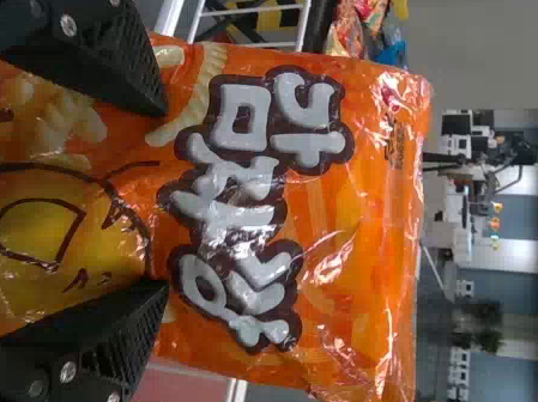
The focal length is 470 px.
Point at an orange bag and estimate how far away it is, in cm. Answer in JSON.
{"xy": [345, 233], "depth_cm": 16.9}
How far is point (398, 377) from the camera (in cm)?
17.9
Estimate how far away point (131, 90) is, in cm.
14.1
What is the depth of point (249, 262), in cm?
16.1
